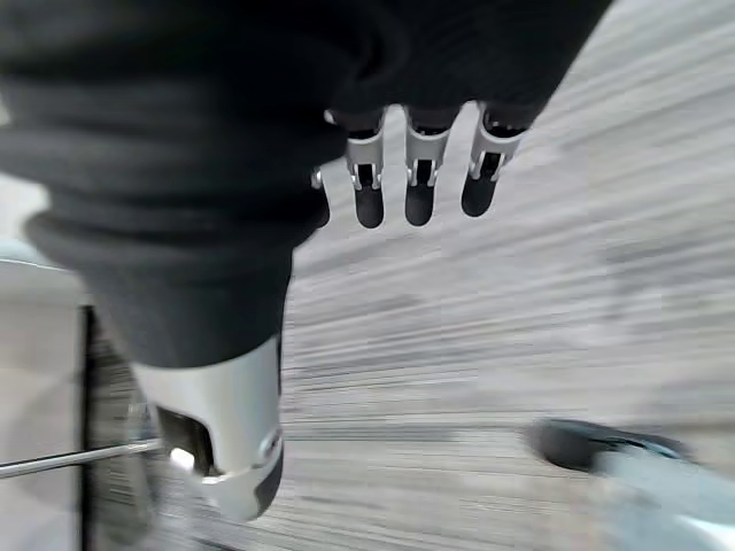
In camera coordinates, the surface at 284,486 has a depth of 84.5 cm.
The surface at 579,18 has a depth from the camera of 6.1 cm.
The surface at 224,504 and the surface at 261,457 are 2.4 cm apart.
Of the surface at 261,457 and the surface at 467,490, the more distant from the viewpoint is the surface at 467,490.
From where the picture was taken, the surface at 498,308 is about 62.3 cm away.
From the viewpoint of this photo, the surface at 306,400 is 83.7 cm away.
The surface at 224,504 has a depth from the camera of 9.7 cm.
